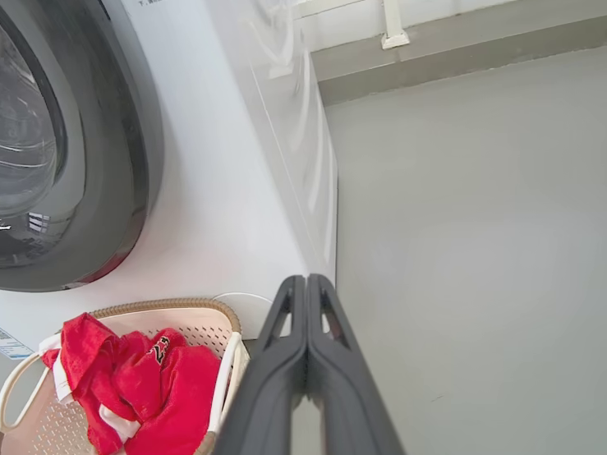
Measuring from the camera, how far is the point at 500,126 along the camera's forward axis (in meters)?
0.84

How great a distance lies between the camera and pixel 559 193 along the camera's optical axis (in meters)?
0.67

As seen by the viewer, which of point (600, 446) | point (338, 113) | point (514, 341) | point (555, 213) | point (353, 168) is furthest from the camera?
point (338, 113)

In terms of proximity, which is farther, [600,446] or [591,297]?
[591,297]

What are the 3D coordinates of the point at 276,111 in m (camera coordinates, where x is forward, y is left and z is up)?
(0.439, 0.030, 0.128)

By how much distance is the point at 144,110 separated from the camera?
326 millimetres

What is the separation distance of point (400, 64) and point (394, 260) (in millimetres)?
608

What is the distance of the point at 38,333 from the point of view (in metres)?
0.64

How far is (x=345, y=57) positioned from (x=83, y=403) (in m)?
1.02

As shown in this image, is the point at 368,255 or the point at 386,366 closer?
the point at 386,366

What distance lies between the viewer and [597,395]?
44.5 cm

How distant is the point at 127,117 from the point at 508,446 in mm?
495

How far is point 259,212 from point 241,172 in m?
0.05

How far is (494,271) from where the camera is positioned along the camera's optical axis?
0.60m

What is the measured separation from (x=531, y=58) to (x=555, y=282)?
0.69m

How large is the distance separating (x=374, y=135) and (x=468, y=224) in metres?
0.36

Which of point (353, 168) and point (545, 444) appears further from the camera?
point (353, 168)

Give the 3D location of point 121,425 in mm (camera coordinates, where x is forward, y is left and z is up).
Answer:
(473, 216, -235)

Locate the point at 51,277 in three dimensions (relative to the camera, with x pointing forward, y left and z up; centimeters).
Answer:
(46.9, 29.9, -5.9)

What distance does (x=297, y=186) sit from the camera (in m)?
0.49

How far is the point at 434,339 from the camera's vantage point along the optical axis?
545 mm

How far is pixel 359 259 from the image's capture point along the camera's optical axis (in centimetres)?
68.7

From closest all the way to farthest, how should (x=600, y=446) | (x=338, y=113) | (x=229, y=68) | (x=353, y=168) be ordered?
(x=229, y=68), (x=600, y=446), (x=353, y=168), (x=338, y=113)
